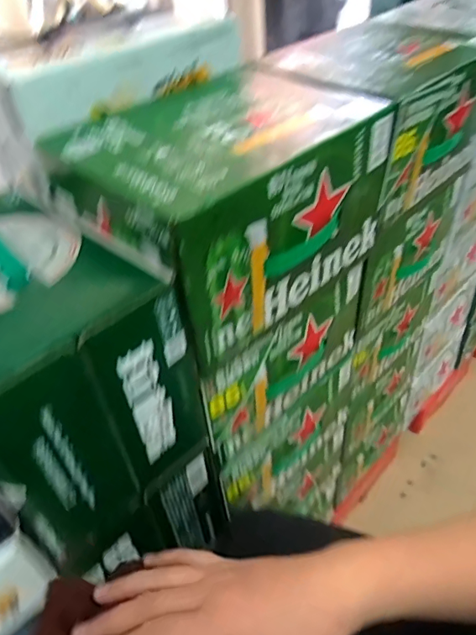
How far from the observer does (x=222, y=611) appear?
0.276 m

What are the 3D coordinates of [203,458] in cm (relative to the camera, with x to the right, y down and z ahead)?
(-3.7, 15.1, 51.6)

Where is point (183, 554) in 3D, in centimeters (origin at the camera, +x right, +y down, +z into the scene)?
(-3.8, 16.7, 33.9)

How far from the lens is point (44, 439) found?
334mm

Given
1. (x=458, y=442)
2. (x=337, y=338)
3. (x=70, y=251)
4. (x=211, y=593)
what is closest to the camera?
(x=211, y=593)

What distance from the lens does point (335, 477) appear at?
925 millimetres

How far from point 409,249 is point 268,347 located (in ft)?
1.028

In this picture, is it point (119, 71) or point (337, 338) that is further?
point (337, 338)

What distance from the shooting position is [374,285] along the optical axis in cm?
66.6

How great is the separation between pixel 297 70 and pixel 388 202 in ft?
0.584

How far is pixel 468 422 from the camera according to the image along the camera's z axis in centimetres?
137.0

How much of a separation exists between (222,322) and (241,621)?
22.0cm

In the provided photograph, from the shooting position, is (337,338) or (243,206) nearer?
(243,206)

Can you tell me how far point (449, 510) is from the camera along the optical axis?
1.208 m

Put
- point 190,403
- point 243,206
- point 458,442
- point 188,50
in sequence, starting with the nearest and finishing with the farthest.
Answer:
1. point 243,206
2. point 190,403
3. point 188,50
4. point 458,442

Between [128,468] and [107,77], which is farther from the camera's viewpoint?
[107,77]

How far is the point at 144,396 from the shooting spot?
0.387m

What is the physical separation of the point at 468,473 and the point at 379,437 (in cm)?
37.4

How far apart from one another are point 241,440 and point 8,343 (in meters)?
0.310

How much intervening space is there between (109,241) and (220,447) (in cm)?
26.1

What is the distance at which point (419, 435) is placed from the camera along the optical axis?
52.29 inches

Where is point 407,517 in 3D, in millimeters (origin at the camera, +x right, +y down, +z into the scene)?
(420, 496, 1195)

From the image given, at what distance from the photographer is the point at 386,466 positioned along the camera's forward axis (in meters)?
1.222
